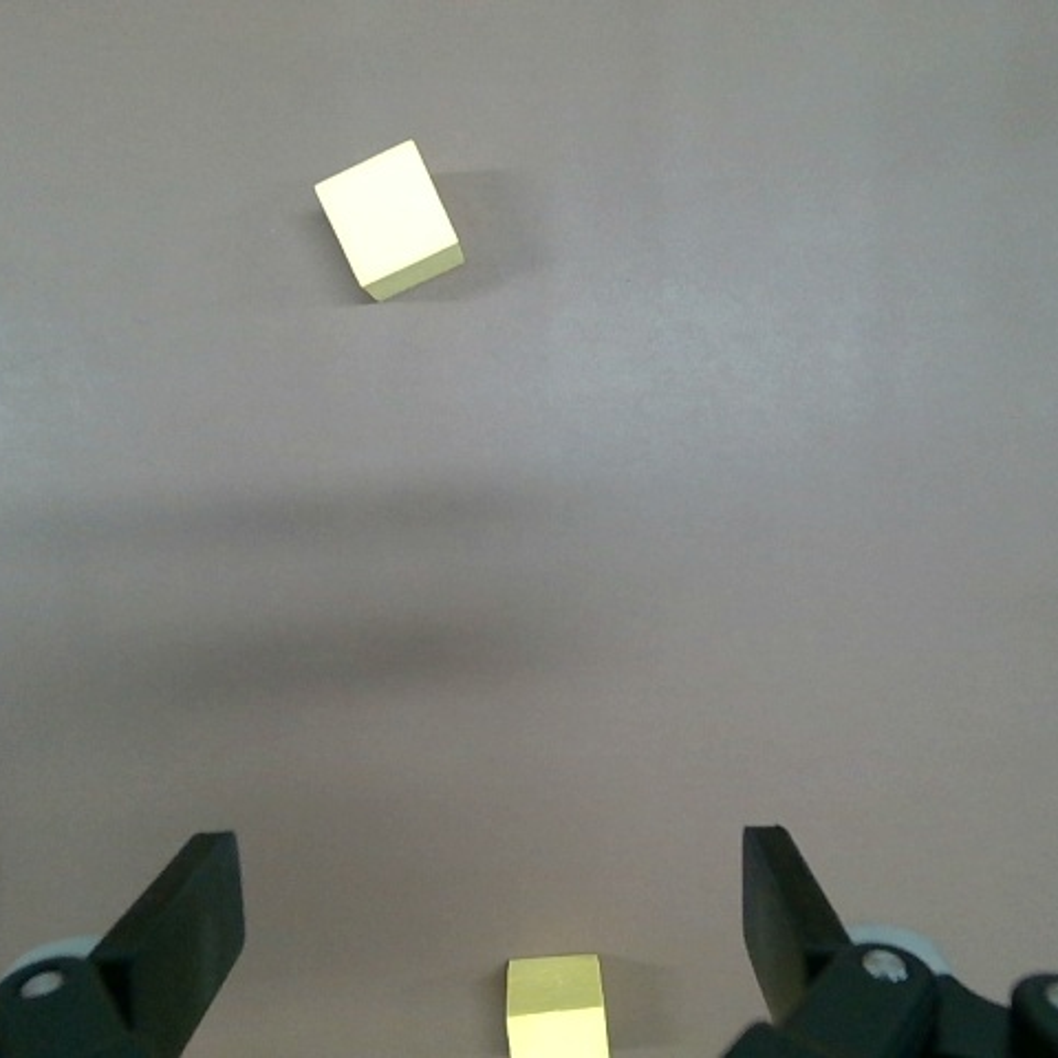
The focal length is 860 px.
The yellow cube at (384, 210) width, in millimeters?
about 60 millimeters
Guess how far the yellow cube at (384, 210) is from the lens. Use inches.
about 18.4 inches
